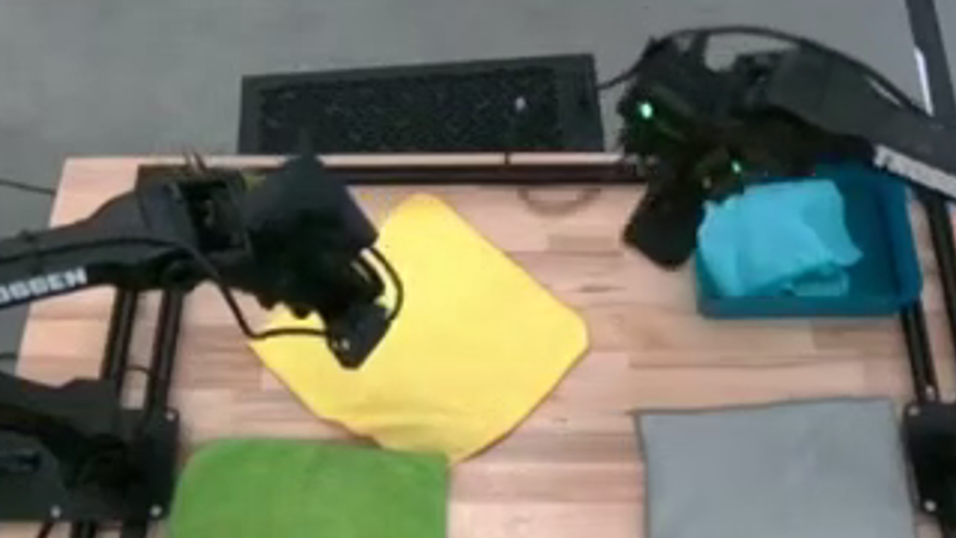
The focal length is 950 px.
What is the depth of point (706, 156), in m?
0.769
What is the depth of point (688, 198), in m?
0.835
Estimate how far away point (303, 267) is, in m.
0.812
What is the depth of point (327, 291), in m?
0.843
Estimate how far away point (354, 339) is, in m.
0.815
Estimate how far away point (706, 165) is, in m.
0.777
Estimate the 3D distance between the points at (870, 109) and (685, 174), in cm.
19.0
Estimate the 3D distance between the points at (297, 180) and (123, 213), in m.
0.128
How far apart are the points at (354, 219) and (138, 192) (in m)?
0.179
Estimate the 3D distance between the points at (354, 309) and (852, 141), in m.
0.425
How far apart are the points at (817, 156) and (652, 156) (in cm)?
16.0
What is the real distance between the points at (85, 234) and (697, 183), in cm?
48.8
